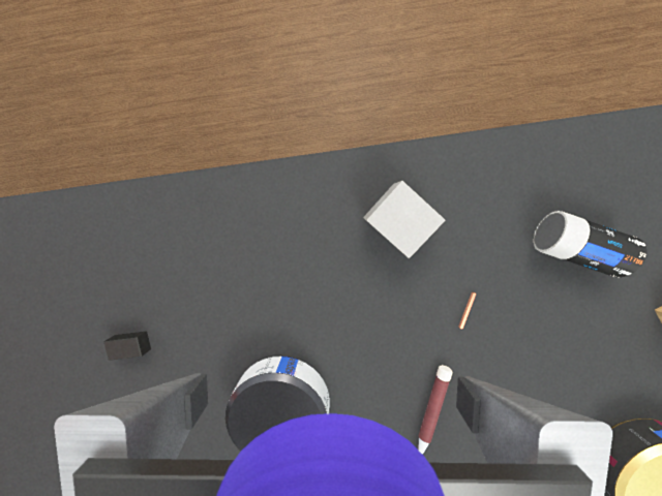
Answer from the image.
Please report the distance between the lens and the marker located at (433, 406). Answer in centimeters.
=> 26.6 cm.
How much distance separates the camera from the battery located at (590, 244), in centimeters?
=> 21.8 cm or so.
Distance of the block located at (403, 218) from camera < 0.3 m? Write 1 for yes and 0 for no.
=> 1
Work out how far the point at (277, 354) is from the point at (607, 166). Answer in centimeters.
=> ~31.2 cm
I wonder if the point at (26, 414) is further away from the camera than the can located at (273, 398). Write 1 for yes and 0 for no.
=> 1
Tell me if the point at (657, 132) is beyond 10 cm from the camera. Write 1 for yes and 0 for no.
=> 1
